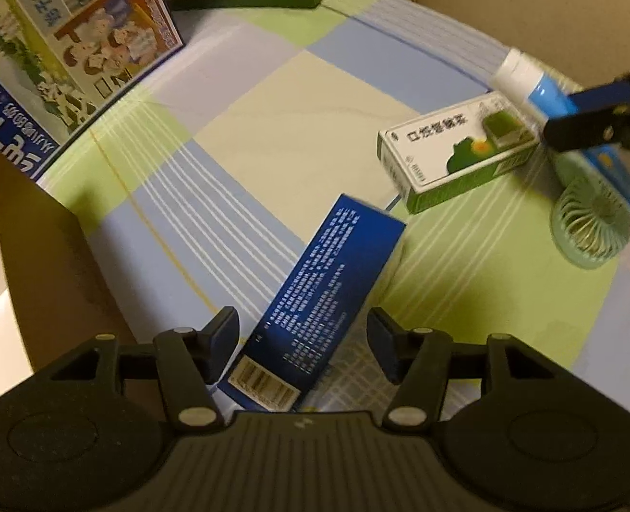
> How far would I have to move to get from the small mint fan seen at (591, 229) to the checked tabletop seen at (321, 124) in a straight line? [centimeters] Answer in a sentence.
The distance is about 22.7 centimeters.
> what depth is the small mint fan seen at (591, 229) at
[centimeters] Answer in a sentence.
It's about 19.0 centimeters away.
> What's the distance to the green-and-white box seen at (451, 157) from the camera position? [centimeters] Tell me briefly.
22.3 centimeters.
